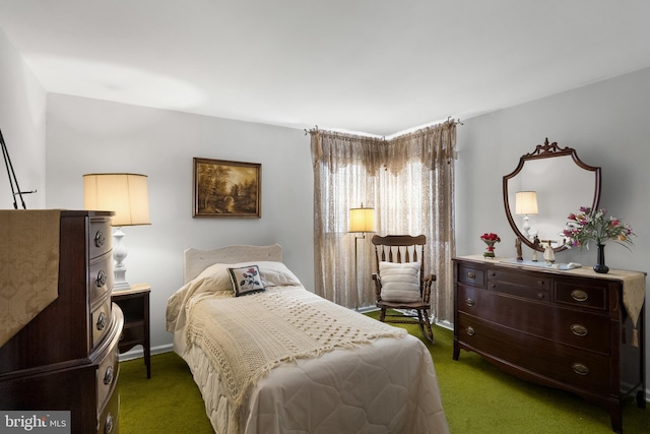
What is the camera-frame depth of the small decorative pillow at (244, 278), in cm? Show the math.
Opposite edges: (230, 282), (261, 276)
Real size across the view ≈ 28.2 cm
Size in pixels = √((261 − 230)² + (282 − 276)²) = 32 px
Focal length ≈ 330 px
Distance from the camera = focal length × real size / size in pixels = 330 × 28.2 / 32 = 290.8 cm
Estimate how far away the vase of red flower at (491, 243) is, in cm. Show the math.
Opposite edges: (490, 232), (490, 257)
Real size across the view ≈ 24.9 cm
Size in pixels = 257 − 232 = 25 px
Distance from the camera = focal length × real size / size in pixels = 330 × 24.9 / 25 = 328.7 cm
